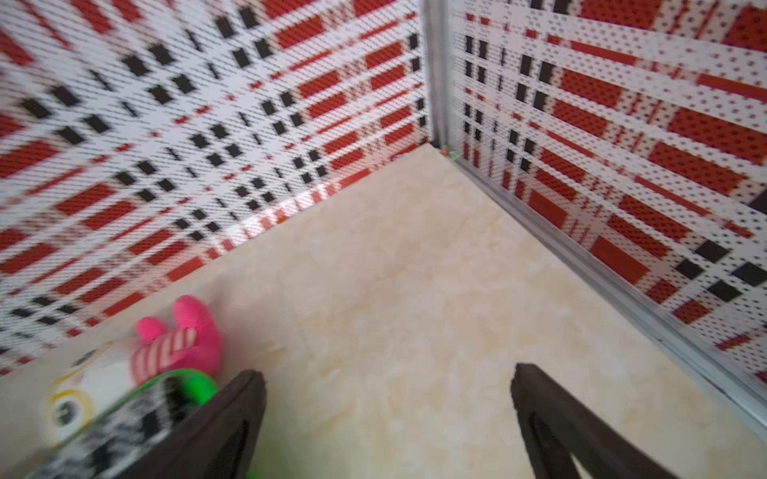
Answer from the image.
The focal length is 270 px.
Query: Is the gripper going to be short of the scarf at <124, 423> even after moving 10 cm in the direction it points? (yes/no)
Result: No.
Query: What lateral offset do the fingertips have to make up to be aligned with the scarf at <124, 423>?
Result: In the left-right direction, the scarf at <124, 423> is displaced from the claw by 23 cm to the left.
